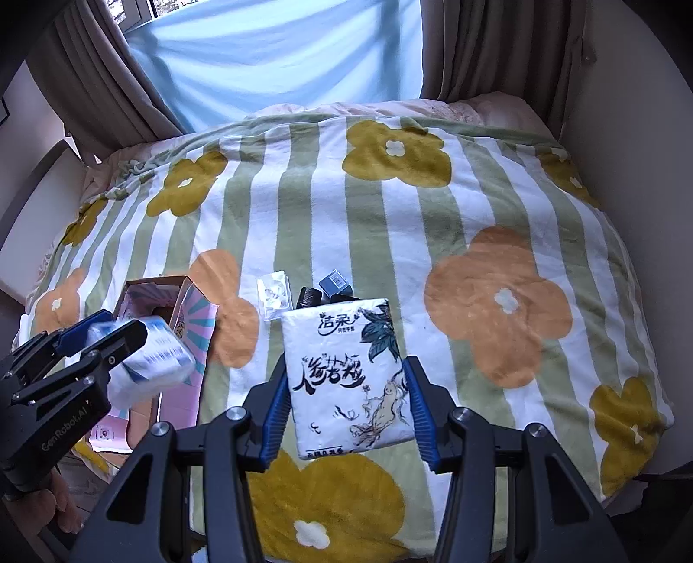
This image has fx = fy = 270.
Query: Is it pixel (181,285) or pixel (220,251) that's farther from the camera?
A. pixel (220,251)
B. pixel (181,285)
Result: A
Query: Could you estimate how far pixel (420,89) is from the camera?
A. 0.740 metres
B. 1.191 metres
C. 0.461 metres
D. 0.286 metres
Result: A
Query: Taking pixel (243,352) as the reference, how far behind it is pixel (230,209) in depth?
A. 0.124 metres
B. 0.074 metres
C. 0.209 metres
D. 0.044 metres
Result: A
